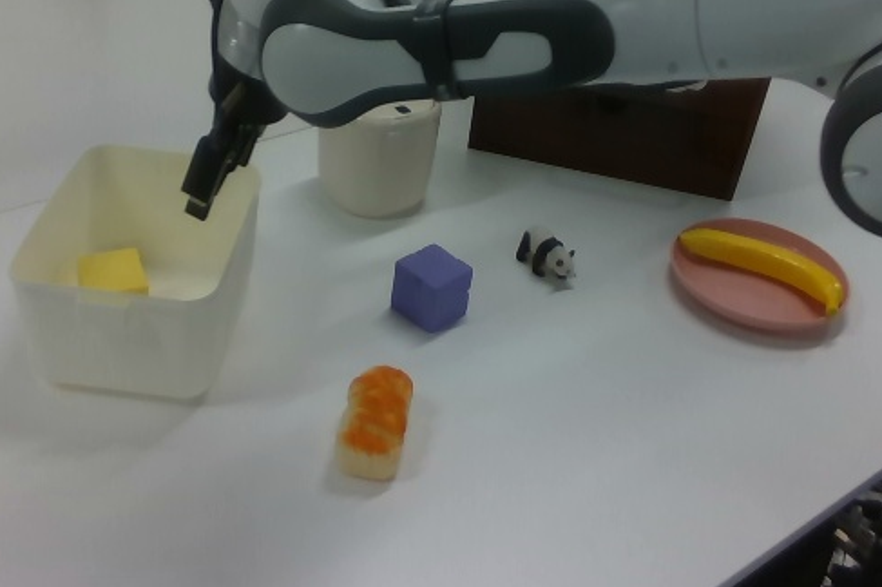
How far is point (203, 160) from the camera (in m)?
0.936
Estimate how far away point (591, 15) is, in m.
0.676
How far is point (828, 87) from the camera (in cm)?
67.7
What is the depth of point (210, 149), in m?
0.929
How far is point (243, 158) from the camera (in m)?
1.074
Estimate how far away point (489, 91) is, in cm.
71.8
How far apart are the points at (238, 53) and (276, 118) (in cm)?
8.1
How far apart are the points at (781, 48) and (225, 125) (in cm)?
47.6
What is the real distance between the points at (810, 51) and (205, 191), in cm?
51.3
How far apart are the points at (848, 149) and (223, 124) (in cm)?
52.6
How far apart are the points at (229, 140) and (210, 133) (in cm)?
3.0
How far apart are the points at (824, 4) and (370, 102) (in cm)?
29.4
